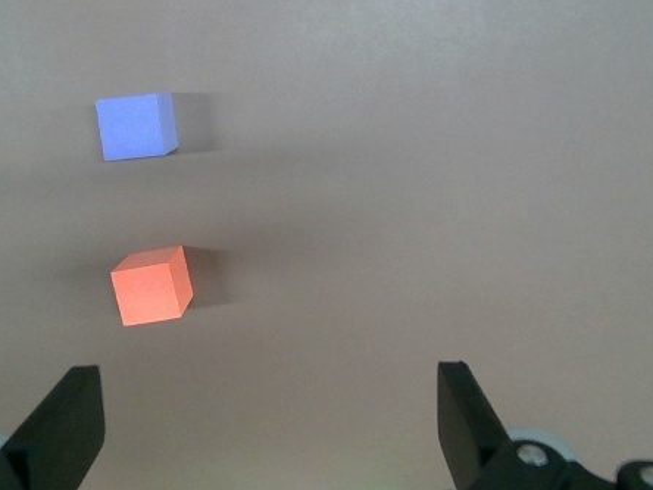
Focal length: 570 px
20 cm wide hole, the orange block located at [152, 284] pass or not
yes
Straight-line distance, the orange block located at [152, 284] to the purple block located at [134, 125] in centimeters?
approximately 16.3 cm
